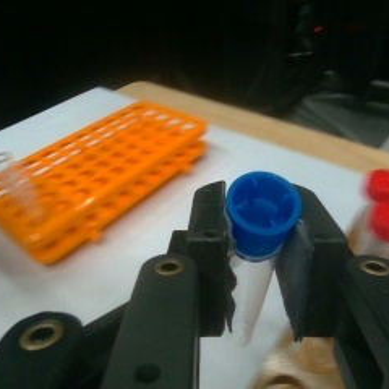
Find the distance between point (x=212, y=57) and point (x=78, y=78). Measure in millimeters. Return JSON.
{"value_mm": 595}
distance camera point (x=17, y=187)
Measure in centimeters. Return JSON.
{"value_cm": 29.6}
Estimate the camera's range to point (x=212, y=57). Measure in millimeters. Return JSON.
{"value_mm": 1573}
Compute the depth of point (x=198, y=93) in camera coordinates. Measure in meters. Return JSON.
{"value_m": 1.708}
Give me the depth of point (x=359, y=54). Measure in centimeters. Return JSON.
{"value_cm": 158.1}
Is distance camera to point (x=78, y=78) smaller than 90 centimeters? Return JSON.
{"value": false}
